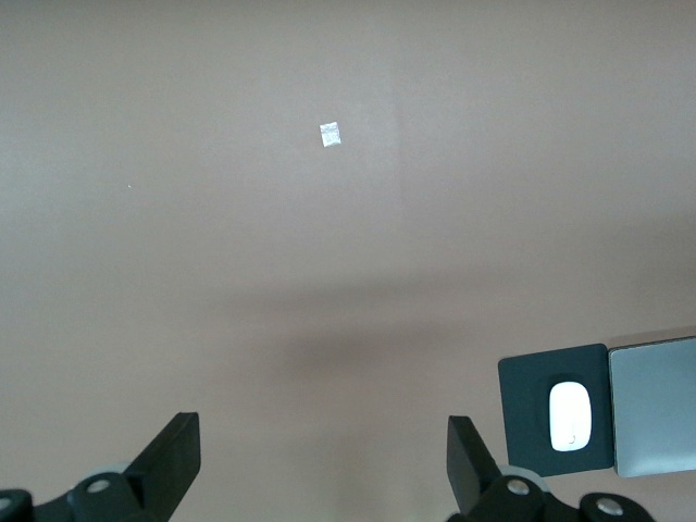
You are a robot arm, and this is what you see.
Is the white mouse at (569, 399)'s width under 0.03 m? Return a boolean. False
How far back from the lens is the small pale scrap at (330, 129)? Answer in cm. 57.7 cm
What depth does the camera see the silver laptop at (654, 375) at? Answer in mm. 622 mm
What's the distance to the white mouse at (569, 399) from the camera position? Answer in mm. 622 mm
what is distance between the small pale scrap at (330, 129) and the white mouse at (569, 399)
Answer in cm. 52.4 cm
